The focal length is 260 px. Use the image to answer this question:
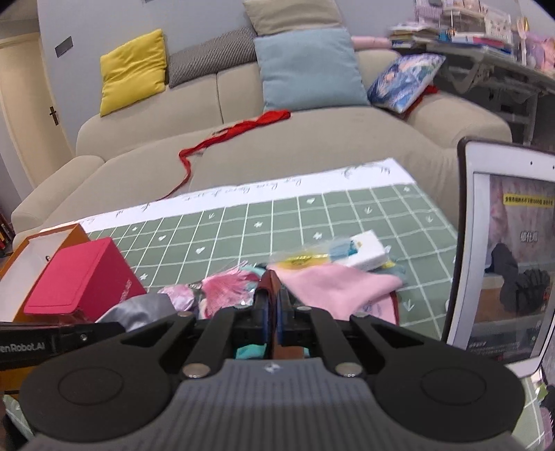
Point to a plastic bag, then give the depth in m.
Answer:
(302, 257), 0.293 m

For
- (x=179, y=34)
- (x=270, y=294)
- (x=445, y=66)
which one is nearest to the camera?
(x=270, y=294)

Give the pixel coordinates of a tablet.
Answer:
[506,257]

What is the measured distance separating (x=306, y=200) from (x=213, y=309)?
26.6 cm

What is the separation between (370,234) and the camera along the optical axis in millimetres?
299

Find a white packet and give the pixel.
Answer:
(368, 250)

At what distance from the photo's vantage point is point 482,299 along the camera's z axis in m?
0.138

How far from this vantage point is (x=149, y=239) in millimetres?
455

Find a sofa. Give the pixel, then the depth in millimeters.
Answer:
[312, 139], 678 millimeters

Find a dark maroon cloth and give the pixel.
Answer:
[270, 281]

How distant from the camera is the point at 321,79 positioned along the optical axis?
34.66 inches

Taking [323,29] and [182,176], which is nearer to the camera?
[182,176]

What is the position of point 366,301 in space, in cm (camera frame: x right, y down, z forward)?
(9.4, 6.7, 24.3)

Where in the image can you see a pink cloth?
(333,288)

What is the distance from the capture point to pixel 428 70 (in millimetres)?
678

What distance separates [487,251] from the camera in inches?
5.24

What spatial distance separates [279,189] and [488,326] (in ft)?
1.405

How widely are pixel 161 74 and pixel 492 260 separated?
1.425m

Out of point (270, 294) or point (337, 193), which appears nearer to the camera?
point (270, 294)

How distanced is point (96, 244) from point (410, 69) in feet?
3.434

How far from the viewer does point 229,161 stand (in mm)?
676

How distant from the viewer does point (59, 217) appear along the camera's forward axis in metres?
0.708

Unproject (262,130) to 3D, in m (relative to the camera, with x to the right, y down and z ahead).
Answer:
(-0.033, -0.328, 0.781)
